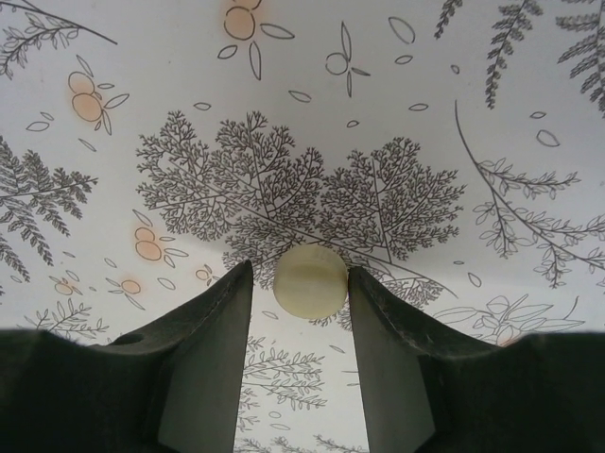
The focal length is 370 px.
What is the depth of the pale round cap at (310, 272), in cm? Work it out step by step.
Physical size ≈ 3.0 cm
Endpoints: (310, 244), (310, 319)
Size in the image = 319 - 244 = 75 px
Depth = focal length · physical size / size in the image = 370 · 3.0 / 75 = 14.8 cm
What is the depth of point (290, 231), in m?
0.146
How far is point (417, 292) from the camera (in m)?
0.156
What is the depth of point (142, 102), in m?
0.125
